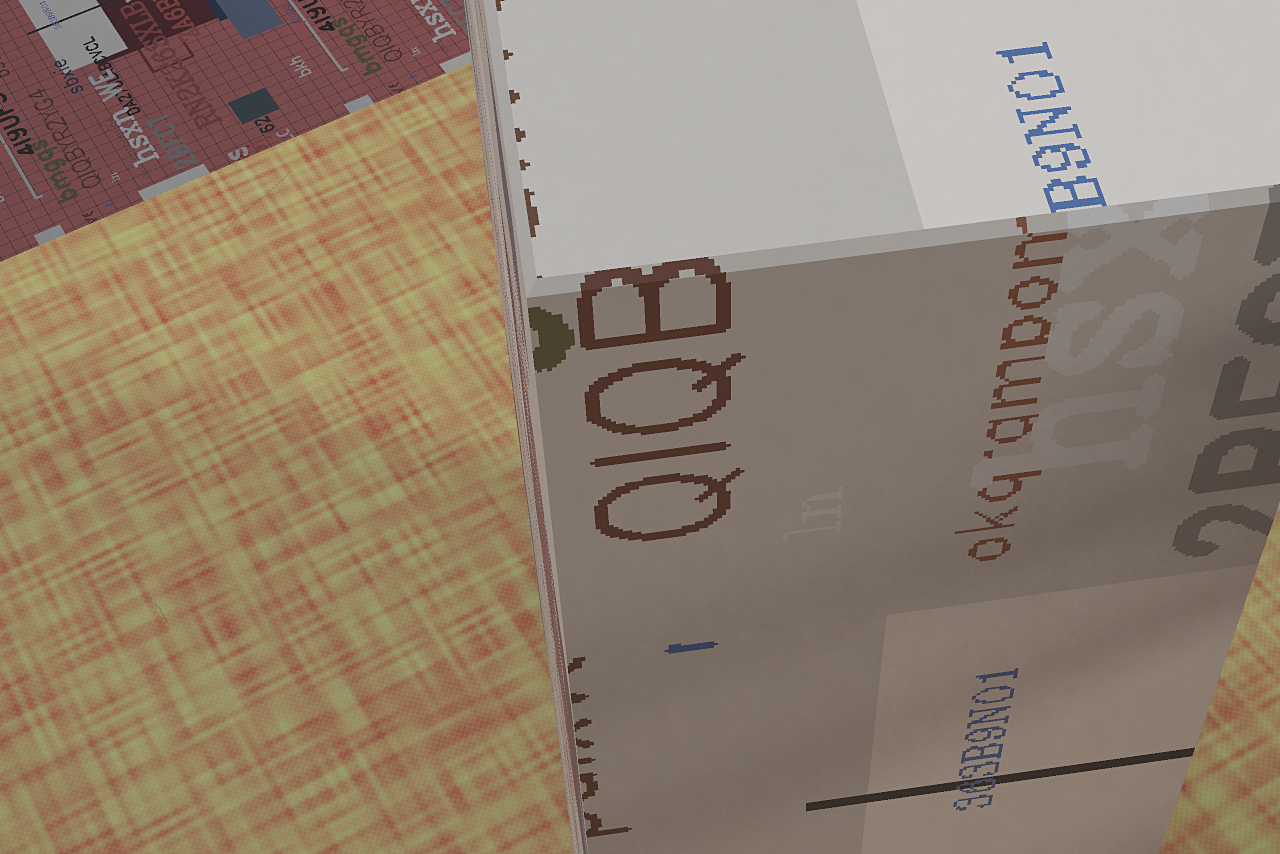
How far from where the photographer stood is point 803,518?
6.36 inches

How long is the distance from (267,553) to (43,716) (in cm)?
6.1

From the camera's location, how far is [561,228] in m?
0.140

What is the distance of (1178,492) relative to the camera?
0.166 meters

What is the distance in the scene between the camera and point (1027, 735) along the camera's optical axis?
0.633 feet

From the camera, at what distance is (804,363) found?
147mm

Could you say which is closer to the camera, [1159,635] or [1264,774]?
[1159,635]

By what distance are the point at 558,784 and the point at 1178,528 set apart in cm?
30.6

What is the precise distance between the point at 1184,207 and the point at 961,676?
0.056 metres

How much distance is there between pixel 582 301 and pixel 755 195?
1.3 centimetres

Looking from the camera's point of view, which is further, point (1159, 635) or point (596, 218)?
point (1159, 635)

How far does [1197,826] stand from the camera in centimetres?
45.3

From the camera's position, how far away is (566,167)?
144 mm

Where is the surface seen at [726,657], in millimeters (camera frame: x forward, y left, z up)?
(176, -7, -18)

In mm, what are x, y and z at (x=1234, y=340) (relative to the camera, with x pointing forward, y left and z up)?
(152, -41, 6)

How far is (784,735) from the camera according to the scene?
0.187 m

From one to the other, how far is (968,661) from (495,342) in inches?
14.27

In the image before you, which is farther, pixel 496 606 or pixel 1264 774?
pixel 496 606

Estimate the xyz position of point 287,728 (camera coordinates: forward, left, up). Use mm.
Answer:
(473, 76, -65)

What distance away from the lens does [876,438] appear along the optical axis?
0.155 m

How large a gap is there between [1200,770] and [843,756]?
29.0 centimetres

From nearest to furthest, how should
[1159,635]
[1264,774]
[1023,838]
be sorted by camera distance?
[1159,635], [1023,838], [1264,774]

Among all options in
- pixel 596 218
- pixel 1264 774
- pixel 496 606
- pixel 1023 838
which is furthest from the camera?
pixel 496 606
